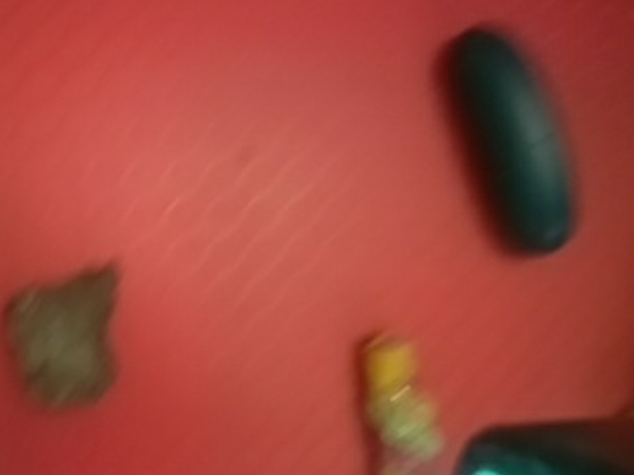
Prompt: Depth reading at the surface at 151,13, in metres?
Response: 0.194 metres

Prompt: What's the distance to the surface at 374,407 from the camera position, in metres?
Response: 0.212 metres

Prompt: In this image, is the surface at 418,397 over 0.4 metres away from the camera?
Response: no

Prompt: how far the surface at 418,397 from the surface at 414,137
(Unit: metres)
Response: 0.080 metres

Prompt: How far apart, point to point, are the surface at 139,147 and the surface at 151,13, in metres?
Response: 0.039 metres

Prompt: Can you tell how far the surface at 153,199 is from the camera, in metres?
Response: 0.194 metres

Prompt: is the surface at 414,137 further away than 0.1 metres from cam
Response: yes

